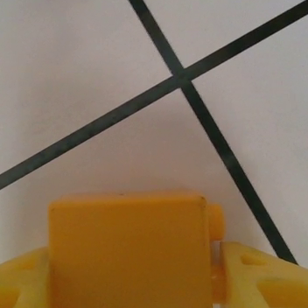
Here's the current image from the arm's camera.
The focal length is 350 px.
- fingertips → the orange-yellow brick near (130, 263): 1.5 cm
